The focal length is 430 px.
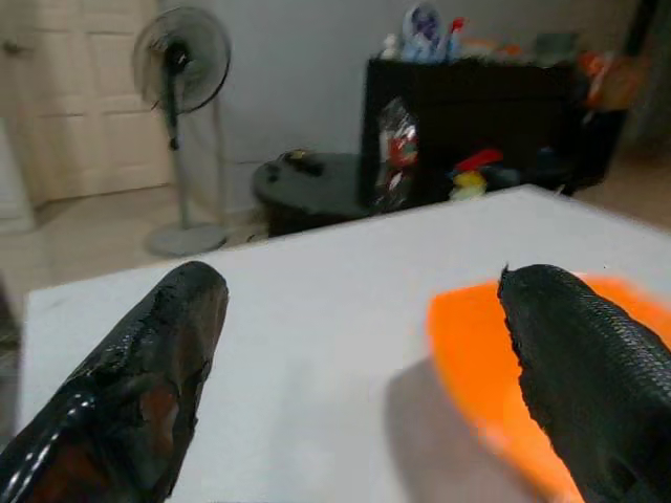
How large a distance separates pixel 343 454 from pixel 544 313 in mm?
190

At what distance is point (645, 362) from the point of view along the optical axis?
0.202ft

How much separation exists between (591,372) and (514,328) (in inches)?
1.06

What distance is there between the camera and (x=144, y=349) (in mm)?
65

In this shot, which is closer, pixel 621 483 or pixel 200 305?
pixel 621 483

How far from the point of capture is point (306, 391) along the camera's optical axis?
0.902ft

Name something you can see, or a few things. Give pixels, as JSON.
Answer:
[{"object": "black cabinet", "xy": [472, 116]}, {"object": "standing fan", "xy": [182, 51]}, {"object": "bowl", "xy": [477, 357]}]

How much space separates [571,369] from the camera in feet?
0.233

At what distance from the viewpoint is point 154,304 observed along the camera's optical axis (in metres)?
0.074

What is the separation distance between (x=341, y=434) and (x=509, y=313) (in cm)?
18.1

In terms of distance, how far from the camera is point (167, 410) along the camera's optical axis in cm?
6.6

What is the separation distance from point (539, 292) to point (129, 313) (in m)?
0.076

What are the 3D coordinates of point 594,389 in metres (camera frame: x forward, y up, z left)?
(0.066, -0.022, -0.040)

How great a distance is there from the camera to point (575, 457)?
0.074m

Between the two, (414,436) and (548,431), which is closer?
(548,431)

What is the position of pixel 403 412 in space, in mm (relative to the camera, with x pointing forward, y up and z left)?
(262, -102, -39)

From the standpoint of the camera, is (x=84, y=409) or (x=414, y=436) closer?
(x=84, y=409)

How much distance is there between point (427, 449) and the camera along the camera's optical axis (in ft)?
0.784
